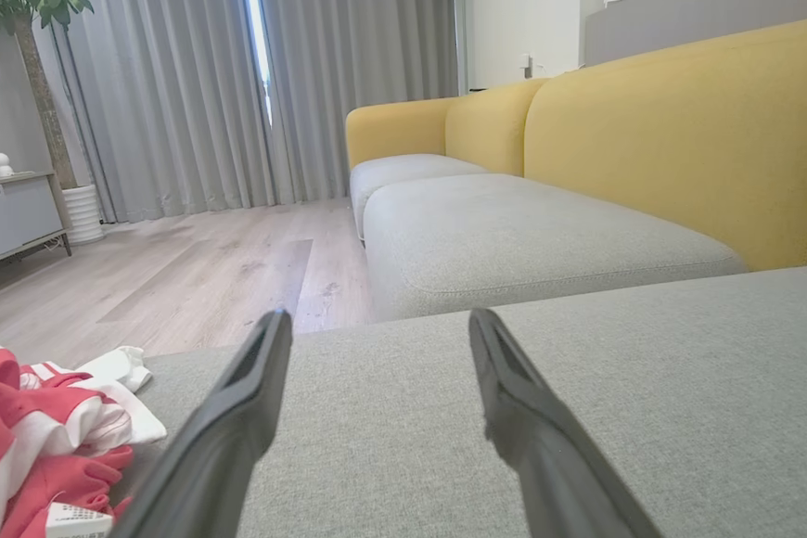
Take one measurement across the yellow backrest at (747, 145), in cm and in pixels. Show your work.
Physical span ~ 39.5 cm
Edge pixels: (747, 32), (747, 262)
Span in pixels = 262 - 32 = 230 px
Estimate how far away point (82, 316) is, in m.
1.686
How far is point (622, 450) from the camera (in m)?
0.257
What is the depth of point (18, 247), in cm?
223.4
